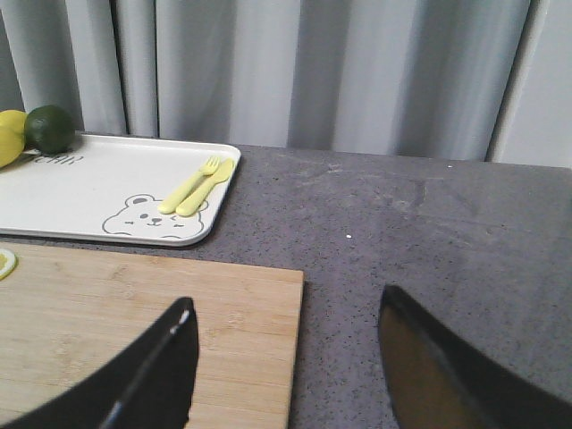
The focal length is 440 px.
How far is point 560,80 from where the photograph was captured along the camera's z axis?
627 mm

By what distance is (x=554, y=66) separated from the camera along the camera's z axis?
0.619 meters

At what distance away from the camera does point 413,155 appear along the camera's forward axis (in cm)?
73.6

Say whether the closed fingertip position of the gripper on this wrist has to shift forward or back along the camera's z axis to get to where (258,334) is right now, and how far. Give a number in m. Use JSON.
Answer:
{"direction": "forward", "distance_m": 0.236}

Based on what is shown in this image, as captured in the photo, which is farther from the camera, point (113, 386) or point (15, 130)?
point (15, 130)

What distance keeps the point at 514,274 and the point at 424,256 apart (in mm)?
88

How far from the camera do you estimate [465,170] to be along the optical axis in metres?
0.673

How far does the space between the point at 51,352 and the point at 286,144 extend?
0.491 metres

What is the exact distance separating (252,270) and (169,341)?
334 mm

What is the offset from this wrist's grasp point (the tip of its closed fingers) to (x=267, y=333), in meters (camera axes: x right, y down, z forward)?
(-0.015, 0.072, 0.238)

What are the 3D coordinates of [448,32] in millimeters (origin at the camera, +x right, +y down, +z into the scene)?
(241, -250, 648)

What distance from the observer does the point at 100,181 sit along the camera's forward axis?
592 mm

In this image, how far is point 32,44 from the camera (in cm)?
70.2

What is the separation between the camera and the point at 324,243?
0.494m

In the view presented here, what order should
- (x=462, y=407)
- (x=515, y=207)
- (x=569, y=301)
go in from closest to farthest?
(x=462, y=407) < (x=569, y=301) < (x=515, y=207)

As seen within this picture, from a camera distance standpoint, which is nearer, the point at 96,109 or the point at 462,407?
the point at 462,407

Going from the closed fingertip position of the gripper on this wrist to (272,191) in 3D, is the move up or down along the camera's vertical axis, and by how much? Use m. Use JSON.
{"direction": "up", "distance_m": 0.049}

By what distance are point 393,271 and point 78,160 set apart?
47.3cm

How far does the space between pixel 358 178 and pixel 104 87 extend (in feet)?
1.402

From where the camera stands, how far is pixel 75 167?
2.052ft

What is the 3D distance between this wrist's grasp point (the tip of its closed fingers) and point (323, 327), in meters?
0.278

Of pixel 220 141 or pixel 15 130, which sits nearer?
pixel 15 130

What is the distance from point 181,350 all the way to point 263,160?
1.937 feet

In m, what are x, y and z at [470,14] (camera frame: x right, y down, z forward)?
(0.266, -0.269, 0.630)

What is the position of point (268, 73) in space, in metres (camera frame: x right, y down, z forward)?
(-0.023, -0.205, 0.694)

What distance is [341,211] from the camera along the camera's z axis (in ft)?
1.819

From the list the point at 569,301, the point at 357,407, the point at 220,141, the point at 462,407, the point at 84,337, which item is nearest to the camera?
the point at 462,407
